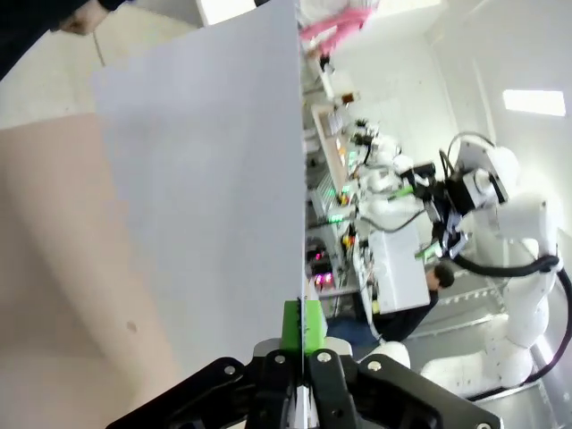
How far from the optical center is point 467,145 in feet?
1.45

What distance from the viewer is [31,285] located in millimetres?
210

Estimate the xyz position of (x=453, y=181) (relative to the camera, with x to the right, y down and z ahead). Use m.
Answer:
(0.243, -0.072, 0.437)

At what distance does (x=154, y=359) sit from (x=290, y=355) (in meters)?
0.30

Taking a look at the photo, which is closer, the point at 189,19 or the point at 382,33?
the point at 189,19

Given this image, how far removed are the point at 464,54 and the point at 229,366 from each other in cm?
413.8

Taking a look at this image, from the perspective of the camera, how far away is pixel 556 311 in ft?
8.33

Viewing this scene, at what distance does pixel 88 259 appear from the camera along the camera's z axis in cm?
28.0

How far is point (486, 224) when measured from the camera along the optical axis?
1.765 ft

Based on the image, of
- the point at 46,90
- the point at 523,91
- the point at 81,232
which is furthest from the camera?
the point at 523,91

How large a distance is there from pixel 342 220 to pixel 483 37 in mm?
2370

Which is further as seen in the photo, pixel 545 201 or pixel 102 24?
pixel 102 24

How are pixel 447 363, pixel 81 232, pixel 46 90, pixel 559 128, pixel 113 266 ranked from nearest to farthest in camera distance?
pixel 81 232 → pixel 113 266 → pixel 447 363 → pixel 46 90 → pixel 559 128

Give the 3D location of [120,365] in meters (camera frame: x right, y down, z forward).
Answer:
(-0.178, 0.142, 0.282)

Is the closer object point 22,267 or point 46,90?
point 22,267

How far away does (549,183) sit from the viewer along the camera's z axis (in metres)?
2.21

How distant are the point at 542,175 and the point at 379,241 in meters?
1.72

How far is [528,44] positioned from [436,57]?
2.48 meters

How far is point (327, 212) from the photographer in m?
2.35

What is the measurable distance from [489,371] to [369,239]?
1.89 m

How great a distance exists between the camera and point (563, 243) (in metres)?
2.13

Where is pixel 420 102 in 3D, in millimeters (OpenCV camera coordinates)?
(1967, -1945, 4378)

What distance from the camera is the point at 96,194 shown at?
0.997ft
